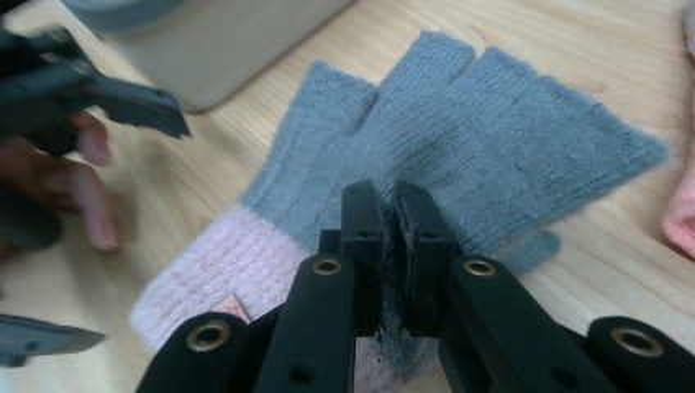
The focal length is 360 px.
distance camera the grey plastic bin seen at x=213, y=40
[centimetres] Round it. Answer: 22 cm
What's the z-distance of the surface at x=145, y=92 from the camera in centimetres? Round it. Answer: 16 cm
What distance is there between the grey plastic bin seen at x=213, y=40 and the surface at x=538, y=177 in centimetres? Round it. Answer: 20 cm
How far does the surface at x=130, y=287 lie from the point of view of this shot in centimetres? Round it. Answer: 20 cm
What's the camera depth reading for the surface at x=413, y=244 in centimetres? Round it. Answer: 8 cm
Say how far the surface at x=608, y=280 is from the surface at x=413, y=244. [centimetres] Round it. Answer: 14 cm
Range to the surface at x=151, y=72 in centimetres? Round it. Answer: 22 cm
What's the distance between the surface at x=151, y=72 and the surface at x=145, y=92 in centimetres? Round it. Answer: 7 cm
